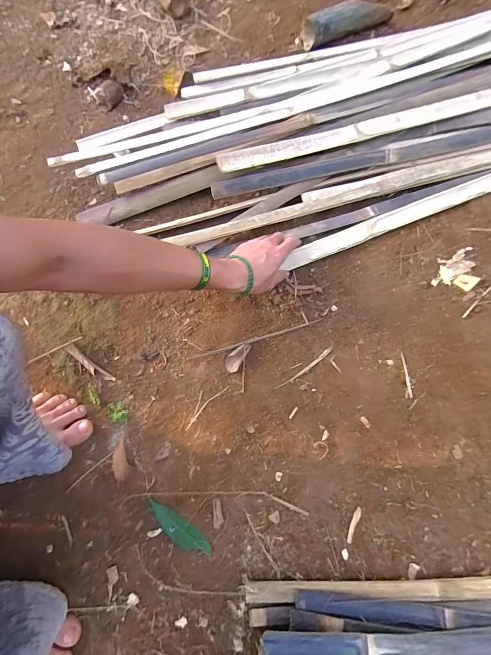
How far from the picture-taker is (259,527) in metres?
0.516

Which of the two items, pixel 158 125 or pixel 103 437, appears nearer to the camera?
pixel 103 437

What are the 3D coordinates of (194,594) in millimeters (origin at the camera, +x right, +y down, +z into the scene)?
(-72, 380, 494)

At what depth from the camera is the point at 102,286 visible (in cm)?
38.7

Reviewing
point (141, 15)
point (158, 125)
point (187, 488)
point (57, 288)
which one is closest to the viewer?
point (57, 288)

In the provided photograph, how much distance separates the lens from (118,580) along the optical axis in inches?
19.69

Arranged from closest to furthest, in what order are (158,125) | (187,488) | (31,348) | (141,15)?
(187,488) → (31,348) → (158,125) → (141,15)

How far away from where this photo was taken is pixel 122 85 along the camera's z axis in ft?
2.506

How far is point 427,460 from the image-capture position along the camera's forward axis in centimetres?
51.4

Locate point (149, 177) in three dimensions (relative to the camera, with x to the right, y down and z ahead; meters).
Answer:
(-0.180, -0.281, 0.649)

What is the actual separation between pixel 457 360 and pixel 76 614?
26.13 inches

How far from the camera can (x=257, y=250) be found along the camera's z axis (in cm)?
53.1

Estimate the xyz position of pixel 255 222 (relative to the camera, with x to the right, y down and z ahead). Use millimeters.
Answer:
(19, -188, 620)

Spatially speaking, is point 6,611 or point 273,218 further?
point 273,218

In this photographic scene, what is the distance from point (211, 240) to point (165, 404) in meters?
0.292

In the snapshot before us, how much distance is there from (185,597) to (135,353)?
0.370 m

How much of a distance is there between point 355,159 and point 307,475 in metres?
0.558

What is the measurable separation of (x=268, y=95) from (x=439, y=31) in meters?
0.417

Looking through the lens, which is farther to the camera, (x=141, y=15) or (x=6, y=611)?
(x=141, y=15)

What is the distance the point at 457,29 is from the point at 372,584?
107.0cm

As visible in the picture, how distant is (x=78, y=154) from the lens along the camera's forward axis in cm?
68.1

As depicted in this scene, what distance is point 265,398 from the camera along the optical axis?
0.563m

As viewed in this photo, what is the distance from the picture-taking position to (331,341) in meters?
0.587
